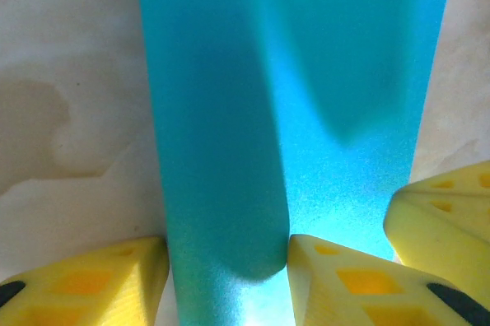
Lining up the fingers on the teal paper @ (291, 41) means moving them 0.6 inches right and 2.2 inches up.
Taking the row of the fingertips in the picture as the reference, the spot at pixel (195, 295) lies below it.
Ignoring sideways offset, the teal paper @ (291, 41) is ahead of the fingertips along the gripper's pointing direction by 0.5 inches.
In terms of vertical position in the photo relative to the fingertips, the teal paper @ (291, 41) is further up.
